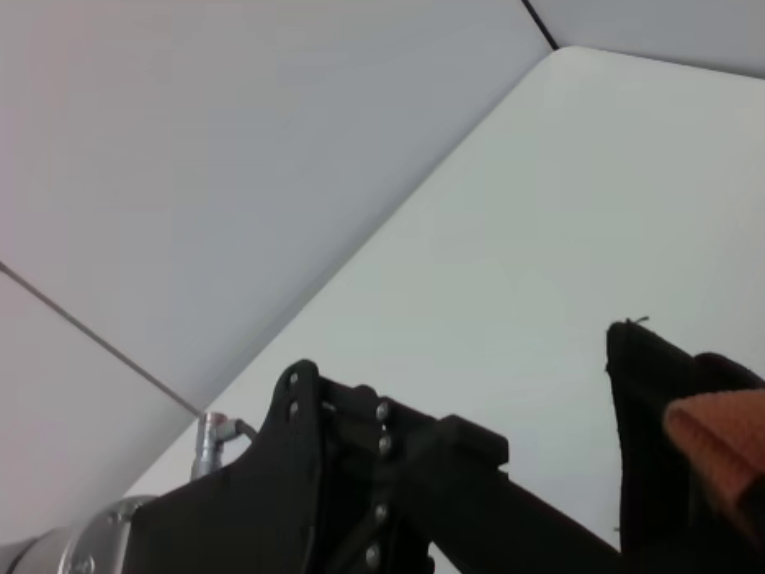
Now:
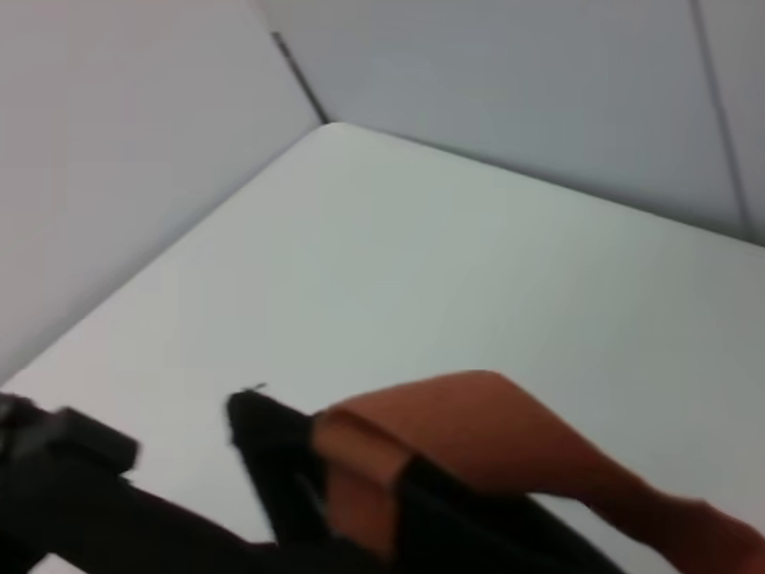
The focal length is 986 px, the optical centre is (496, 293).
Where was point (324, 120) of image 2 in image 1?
[554, 46]
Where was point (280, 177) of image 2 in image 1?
[513, 109]
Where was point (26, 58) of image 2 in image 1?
[276, 18]
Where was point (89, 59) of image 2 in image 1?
[330, 13]
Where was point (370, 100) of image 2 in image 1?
[598, 20]
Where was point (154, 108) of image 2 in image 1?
[392, 54]
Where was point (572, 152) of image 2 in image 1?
out of view
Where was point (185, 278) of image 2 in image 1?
[433, 216]
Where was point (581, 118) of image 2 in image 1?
out of view
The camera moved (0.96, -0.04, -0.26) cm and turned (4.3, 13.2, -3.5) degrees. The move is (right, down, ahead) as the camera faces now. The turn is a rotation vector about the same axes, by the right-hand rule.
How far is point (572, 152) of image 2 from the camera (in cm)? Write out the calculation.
Same point in image 1: out of view, so can't triangulate
Depth by eye ≈ 61.1 cm
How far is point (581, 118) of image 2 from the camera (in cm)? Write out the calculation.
Same point in image 1: out of view, so can't triangulate
Depth by eye ≈ 57.9 cm
